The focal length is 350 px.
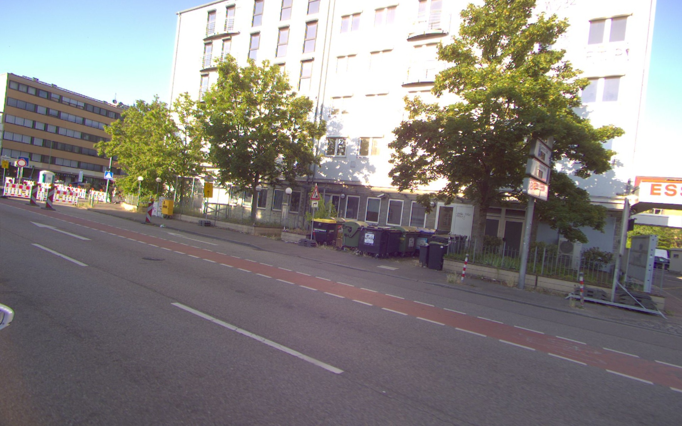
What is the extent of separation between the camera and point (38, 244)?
8.56 m

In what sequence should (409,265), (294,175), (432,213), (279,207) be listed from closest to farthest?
(409,265)
(432,213)
(294,175)
(279,207)

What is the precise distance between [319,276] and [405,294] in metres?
2.44

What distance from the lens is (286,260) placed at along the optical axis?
12409 millimetres

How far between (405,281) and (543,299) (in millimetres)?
4081

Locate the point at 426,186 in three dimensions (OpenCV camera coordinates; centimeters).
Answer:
(413, -170, 1731)

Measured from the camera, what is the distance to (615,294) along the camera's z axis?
34.6 ft

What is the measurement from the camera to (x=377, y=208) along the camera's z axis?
74.6 ft

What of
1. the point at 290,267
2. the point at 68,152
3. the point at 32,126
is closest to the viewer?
the point at 290,267

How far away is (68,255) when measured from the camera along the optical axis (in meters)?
7.72

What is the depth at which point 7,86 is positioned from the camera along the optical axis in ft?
197

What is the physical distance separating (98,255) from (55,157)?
253 ft

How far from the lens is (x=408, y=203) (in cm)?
2151

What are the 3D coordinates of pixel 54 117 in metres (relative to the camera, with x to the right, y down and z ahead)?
(-55.30, -19.42, 67.29)

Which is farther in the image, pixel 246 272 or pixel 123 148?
pixel 123 148

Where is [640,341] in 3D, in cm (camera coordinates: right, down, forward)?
(597, 230, 703)

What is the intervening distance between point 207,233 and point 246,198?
10489 millimetres

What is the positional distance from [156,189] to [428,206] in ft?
76.3

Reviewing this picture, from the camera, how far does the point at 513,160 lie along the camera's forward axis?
1097 cm

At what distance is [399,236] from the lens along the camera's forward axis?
55.4ft

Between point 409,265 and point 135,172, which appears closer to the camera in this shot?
point 409,265

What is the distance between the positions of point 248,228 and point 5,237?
38.5 feet

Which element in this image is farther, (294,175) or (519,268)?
(294,175)
